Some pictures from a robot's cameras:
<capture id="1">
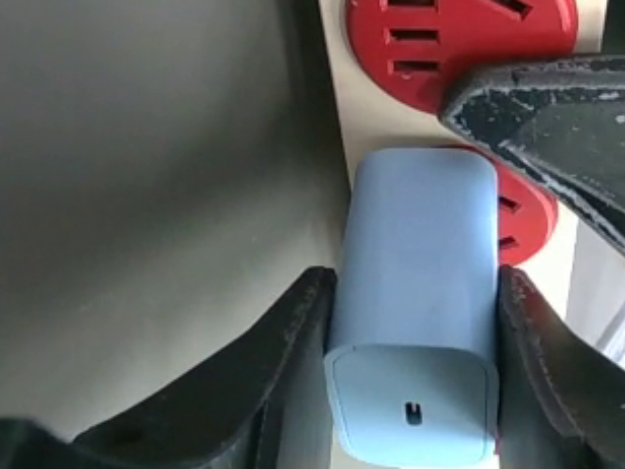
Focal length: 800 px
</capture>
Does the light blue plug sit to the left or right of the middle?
right

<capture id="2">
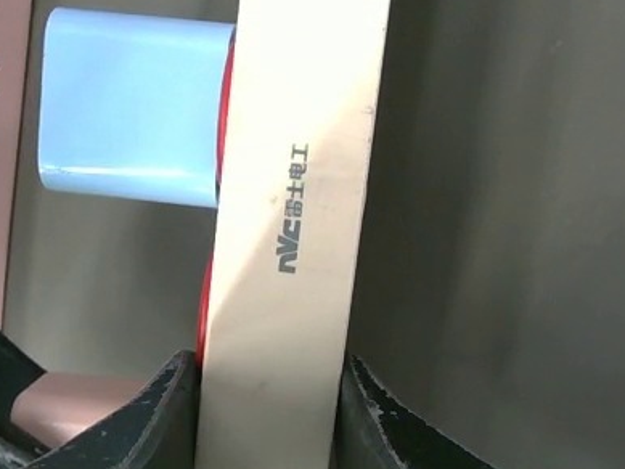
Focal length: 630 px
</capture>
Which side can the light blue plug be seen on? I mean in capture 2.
left

